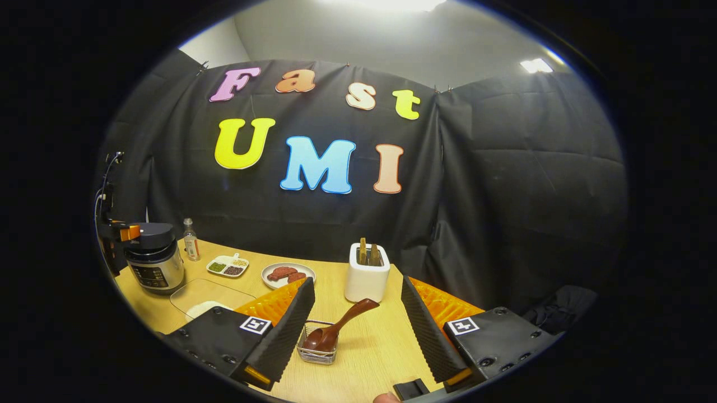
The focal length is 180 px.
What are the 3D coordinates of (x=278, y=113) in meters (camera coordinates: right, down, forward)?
(-0.446, -0.570, 0.779)

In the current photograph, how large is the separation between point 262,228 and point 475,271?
1125 mm

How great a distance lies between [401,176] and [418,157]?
7.95 inches

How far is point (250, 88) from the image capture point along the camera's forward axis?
697mm

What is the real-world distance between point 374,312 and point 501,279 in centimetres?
64.8

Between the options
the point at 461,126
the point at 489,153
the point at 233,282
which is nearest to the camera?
the point at 233,282

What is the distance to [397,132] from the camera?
100.5 centimetres

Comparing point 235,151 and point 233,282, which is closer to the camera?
point 233,282

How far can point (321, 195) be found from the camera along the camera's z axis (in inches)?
34.25

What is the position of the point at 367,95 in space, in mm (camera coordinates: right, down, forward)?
(45, -800, 951)

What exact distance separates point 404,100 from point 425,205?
33.27 inches

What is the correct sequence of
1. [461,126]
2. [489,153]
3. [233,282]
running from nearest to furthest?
[233,282] < [489,153] < [461,126]

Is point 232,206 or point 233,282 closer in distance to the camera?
point 233,282

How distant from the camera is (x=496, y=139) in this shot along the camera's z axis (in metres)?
0.673

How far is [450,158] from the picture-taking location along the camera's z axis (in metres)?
0.993

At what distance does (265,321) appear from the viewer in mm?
61

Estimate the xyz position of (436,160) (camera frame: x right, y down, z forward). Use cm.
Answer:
(49.4, -33.1, 105.6)

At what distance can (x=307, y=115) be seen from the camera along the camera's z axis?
0.834 m

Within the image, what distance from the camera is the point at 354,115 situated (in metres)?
0.921

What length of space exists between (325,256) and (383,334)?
609mm

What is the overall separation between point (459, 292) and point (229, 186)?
1376 mm

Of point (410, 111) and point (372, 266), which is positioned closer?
point (372, 266)

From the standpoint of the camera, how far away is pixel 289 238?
835 mm
